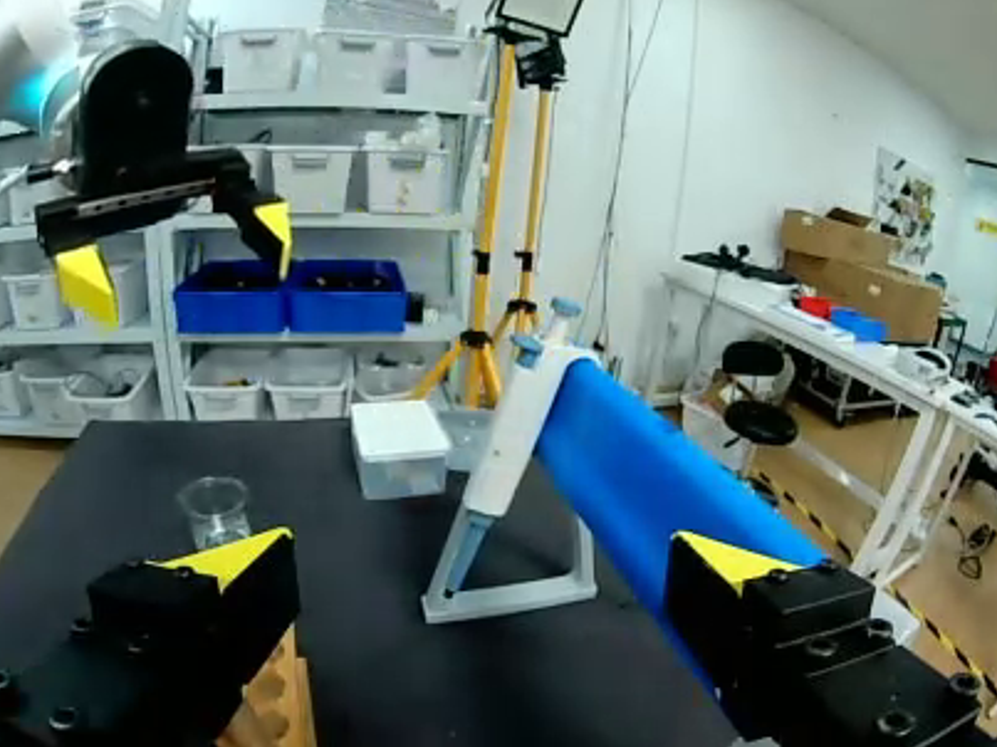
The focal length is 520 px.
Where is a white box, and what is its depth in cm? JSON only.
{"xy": [402, 443], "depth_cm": 59.0}
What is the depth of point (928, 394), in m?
1.136
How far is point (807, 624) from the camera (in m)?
0.055
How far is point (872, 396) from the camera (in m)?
2.642
